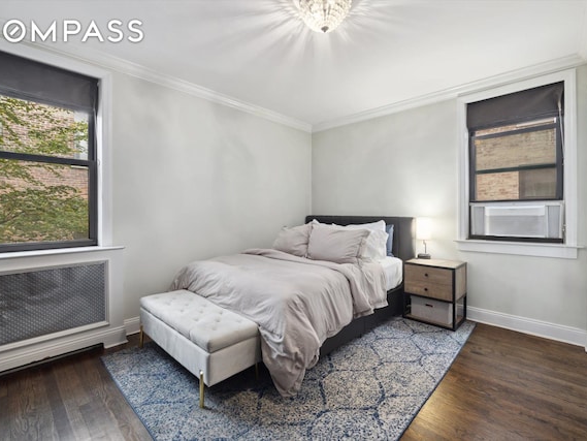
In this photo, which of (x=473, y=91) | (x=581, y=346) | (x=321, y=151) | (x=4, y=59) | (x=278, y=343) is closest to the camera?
(x=278, y=343)

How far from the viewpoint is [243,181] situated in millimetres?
3886

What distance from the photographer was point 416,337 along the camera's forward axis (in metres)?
2.85

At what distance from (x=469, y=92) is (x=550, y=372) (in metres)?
2.74

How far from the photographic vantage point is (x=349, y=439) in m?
1.57

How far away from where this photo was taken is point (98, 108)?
2716mm

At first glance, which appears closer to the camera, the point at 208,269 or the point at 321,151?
the point at 208,269

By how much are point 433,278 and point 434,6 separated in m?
2.35

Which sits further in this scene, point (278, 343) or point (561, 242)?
point (561, 242)

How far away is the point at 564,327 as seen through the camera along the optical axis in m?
2.78

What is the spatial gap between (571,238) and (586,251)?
0.15 metres

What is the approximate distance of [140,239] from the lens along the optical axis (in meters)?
2.95

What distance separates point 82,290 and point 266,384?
1758mm

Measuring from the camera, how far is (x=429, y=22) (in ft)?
7.23

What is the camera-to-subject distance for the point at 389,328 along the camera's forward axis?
3.04 meters

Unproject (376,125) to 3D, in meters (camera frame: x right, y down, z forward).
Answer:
(1.12, -1.30, 4.07)

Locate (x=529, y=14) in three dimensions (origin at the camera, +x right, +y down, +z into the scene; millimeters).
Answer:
(1675, -1458, 2135)

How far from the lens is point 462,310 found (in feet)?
10.8

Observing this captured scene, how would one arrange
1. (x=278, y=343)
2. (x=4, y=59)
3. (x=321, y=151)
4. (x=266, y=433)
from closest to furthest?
(x=266, y=433) → (x=278, y=343) → (x=4, y=59) → (x=321, y=151)

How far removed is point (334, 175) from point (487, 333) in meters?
2.72

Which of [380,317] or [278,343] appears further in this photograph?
[380,317]

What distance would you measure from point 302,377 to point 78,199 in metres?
2.49

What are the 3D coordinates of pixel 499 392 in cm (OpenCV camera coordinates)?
(138, 115, 201)
